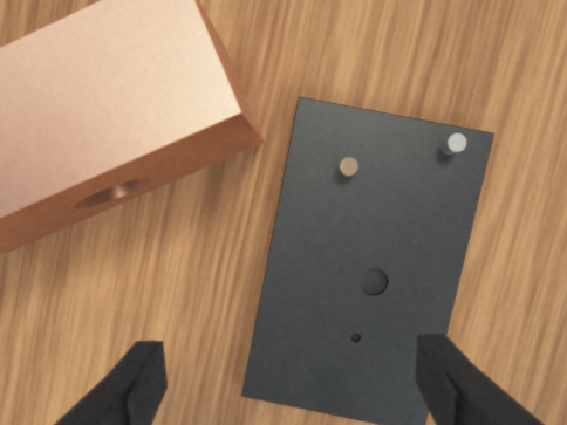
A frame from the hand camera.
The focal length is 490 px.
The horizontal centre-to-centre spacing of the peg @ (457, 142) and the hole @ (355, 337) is 10.3 cm.
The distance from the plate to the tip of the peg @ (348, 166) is 1.1 cm.
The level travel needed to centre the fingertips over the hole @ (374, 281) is 3.7 cm.
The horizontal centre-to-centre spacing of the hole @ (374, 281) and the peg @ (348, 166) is 5.7 cm.
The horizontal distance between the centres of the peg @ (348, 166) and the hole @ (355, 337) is 8.4 cm.
